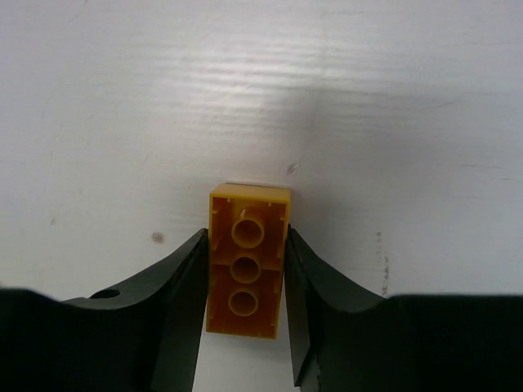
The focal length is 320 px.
How far apart are the jaw tips and the orange brick near (245, 265)? Give it in meters. Number only.
0.019
